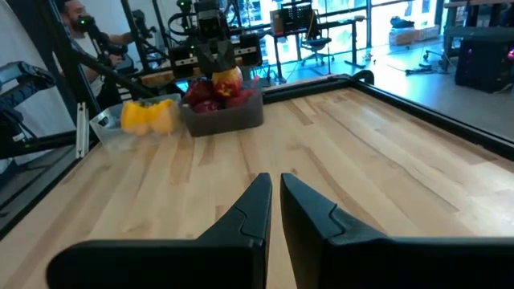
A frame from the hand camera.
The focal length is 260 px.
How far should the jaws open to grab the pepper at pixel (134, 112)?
6.7cm
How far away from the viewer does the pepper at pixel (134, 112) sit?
63.0cm
